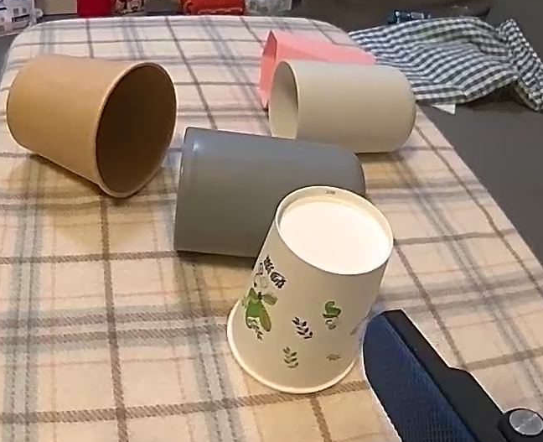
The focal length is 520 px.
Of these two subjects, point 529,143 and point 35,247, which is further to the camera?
point 529,143

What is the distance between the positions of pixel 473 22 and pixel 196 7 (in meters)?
1.07

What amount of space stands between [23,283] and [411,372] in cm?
23.3

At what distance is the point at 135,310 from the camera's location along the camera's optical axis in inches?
10.41

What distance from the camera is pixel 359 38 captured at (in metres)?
1.07

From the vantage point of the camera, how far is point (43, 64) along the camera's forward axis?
0.30 meters

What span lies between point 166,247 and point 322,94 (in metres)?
0.15

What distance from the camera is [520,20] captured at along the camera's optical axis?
3.587 ft

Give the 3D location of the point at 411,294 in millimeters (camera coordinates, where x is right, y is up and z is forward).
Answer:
(87, -46, 308)

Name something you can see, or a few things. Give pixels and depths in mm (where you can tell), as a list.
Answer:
- cream cup (343, 106): 357 mm
- brown paper cup (95, 121): 271 mm
- grey cup (259, 192): 264 mm
- plaid table (137, 431): 216 mm
- pink box (305, 55)

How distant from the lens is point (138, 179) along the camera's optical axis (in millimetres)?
335

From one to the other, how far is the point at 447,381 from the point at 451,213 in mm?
303

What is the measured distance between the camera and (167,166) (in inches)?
14.17

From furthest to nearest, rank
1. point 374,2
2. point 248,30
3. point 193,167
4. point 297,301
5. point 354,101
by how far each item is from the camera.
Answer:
point 374,2, point 248,30, point 354,101, point 193,167, point 297,301

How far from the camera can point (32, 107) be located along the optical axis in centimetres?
29.3

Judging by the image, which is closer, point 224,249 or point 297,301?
point 297,301

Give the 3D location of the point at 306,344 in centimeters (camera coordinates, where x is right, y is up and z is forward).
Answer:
(1.7, -5.5, 22.6)

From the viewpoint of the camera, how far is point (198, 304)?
0.28 metres
